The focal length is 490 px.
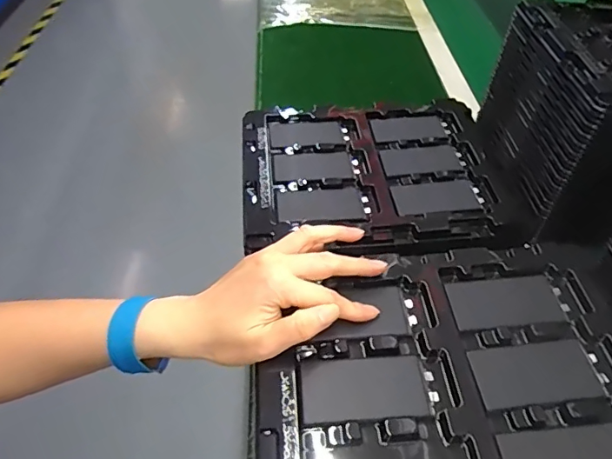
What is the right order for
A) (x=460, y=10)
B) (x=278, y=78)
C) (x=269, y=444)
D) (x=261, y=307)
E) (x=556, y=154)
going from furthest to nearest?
(x=460, y=10)
(x=278, y=78)
(x=556, y=154)
(x=261, y=307)
(x=269, y=444)

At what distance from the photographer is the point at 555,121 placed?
0.478m

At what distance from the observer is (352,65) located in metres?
0.858

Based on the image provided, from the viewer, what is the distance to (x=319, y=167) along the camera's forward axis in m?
0.526

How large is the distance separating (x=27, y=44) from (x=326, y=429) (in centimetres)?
267.8

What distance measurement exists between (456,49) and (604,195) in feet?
4.187

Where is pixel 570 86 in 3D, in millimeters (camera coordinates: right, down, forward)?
(253, -137, 457)

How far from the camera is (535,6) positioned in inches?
20.44

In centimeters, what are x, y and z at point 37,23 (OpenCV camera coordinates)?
(-133.6, -103.0, 244.5)

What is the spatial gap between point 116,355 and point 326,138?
1.057ft

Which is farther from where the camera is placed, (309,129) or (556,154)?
(309,129)

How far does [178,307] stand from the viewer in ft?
1.210

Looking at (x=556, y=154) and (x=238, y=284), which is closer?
(x=238, y=284)

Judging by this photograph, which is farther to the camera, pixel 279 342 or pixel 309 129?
pixel 309 129

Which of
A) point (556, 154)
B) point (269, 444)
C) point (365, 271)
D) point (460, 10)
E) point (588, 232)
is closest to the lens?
point (269, 444)

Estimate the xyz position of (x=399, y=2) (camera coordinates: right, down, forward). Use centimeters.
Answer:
(19.2, -46.7, 98.2)

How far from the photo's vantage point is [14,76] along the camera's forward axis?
2.238 metres

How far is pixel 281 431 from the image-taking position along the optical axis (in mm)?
311

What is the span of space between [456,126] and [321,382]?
1.190 ft

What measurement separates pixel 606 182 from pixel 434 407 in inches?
13.45

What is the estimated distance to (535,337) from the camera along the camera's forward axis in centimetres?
35.7

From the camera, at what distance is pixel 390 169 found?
1.717ft

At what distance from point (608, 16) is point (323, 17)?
51.4 centimetres
